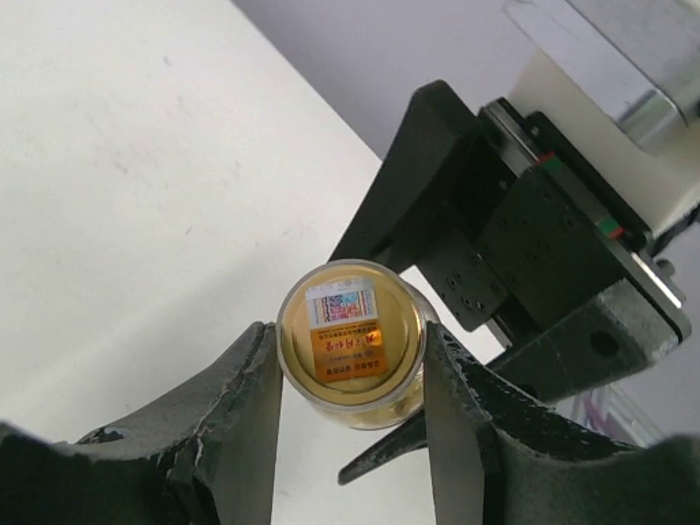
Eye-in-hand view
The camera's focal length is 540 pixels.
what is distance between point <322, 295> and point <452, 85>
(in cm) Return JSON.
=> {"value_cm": 51.3}
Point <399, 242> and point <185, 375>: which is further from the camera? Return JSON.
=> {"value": "point <185, 375>"}
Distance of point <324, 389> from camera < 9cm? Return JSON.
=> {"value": false}
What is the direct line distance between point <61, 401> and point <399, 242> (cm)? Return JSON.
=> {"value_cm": 21.4}
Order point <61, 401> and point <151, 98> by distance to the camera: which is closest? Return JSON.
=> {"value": "point <61, 401>"}
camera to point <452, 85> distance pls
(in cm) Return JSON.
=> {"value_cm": 59.3}
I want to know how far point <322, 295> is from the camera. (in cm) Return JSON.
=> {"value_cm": 13.9}
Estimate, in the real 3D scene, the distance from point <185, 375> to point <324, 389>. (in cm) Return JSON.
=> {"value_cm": 22.6}
